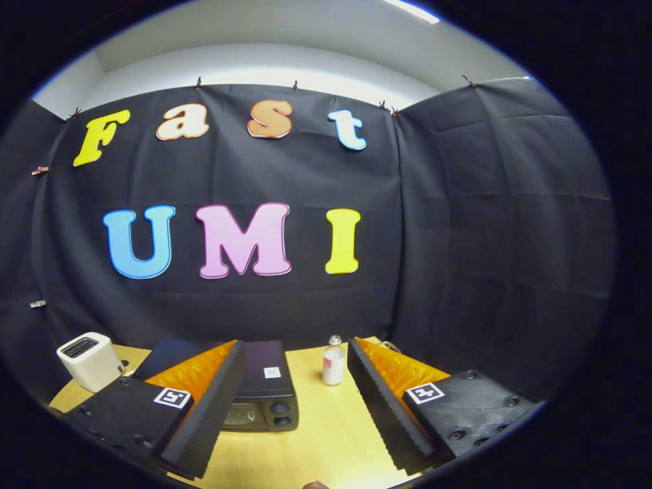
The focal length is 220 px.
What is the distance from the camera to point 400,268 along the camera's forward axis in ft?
3.705

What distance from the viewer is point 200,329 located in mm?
751

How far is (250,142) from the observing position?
83.4 cm

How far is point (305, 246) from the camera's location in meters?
0.926

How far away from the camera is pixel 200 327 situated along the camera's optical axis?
752mm

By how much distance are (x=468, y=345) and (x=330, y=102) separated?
5.053 ft

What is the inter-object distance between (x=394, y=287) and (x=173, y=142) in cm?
133.4

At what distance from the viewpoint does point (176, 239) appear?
2.381ft

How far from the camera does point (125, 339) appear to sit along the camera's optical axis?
0.598 meters

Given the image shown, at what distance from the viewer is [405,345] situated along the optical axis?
41.11 inches

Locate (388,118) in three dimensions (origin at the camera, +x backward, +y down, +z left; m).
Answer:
(-1.160, -0.909, -0.431)

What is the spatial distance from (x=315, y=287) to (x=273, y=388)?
0.638 meters

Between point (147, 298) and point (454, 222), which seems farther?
point (454, 222)

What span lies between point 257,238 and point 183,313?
473 millimetres

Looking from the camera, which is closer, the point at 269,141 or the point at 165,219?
the point at 165,219

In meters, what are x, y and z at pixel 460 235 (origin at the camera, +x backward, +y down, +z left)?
(-0.870, -0.053, -0.606)

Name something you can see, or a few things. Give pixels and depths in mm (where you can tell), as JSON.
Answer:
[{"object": "dark toaster oven", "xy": [265, 394], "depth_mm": 300}, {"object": "small white bottle", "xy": [334, 364], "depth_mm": 495}, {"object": "wooden table", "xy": [328, 435]}, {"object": "white box-like appliance", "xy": [89, 360]}]
